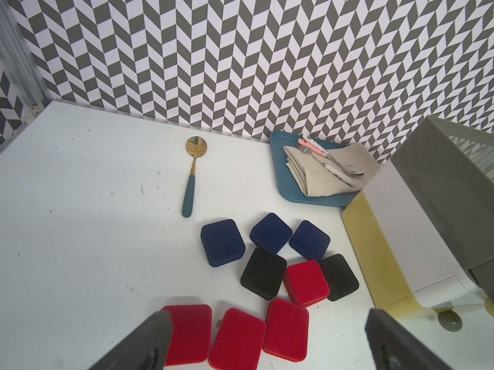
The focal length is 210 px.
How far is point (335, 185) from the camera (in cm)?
46.1
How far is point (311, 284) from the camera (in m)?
0.31
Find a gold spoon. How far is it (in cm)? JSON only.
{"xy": [196, 145], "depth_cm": 45.2}
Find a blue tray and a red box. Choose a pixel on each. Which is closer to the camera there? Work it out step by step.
Blue tray: at (282, 139), depth ≈ 52.5 cm
Red box: at (305, 283), depth ≈ 31.3 cm
Comparison: 31.3 < 52.5
Closer to the camera: red box
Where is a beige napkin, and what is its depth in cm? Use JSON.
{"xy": [318, 182], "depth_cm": 43.8}
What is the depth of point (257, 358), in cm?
24.0
